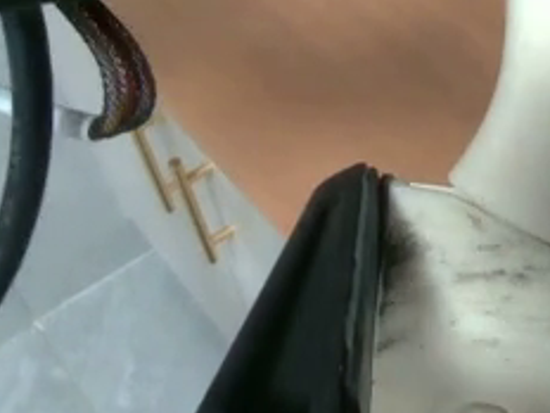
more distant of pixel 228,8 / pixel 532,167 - pixel 228,8
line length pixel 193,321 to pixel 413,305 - 136.7 cm
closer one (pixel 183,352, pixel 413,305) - pixel 413,305
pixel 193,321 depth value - 147.3 cm
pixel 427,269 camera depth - 13.4 cm
